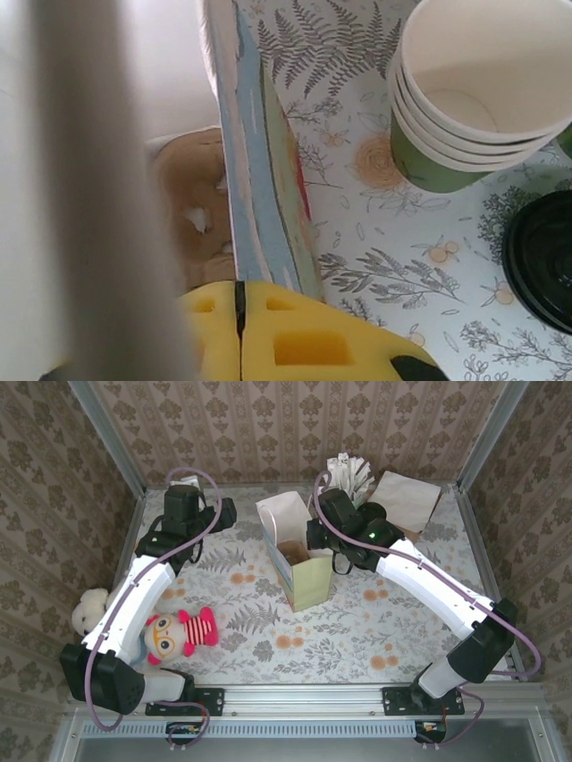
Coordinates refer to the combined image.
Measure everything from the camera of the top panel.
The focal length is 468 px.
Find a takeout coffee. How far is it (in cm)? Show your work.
Location: (565, 263)
Edges: (557, 191), (557, 329)
Size in the image = 329 - 191 = 138 px
Actual size ≈ 8.5 cm
Depth = focal length × actual size / size in the image = 468 × 8.5 / 138 = 28.8 cm
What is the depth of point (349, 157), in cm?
37.2
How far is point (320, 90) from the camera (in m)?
0.40
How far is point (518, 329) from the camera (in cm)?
30.6
